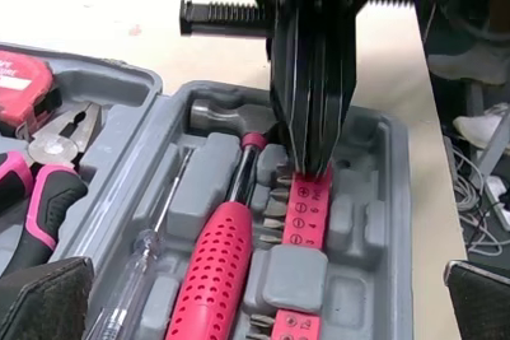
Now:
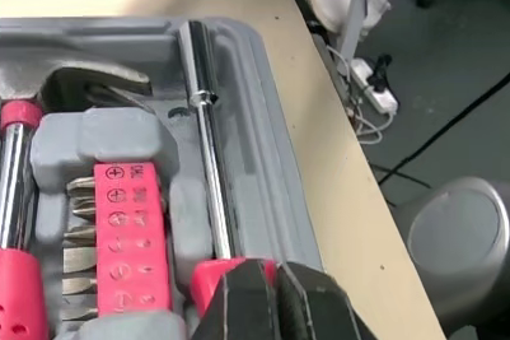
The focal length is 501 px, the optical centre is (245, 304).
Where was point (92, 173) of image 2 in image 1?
[290, 178]
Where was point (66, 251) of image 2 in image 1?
[267, 211]
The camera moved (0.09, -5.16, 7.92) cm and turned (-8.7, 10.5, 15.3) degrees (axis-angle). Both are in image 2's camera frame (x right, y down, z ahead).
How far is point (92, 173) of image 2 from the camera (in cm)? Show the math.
In image 1: (290, 178)
Lens distortion: small
Corrected for the turn = (290, 178) rotated by (8.7, -10.5, -15.3) degrees = (151, 97)
Shift in y = 97 − 173 = -76 px
Pixels from centre = 97 − 304 = -207 px
Depth = (focal length × move down − pixels from centre × move ahead) / shift = (501 × (-5.16) − (-207) × 7.92) / (-76) = (-2585.16 − (-1639.44)) / (-76) = -945.72 / (-76) = 12.4 cm
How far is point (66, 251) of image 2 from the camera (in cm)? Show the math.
In image 1: (267, 211)
Lens distortion: small
Corrected for the turn = (267, 211) rotated by (8.7, -10.5, -15.3) degrees = (137, 138)
Shift in y = 138 − 251 = -113 px
Pixels from centre = 138 − 304 = -166 px
Depth = (focal length × move down − pixels from centre × move ahead) / shift = (501 × (-5.16) − (-166) × 7.92) / (-113) = (-2585.16 − (-1314.72)) / (-113) = -1270.44 / (-113) = 11.2 cm
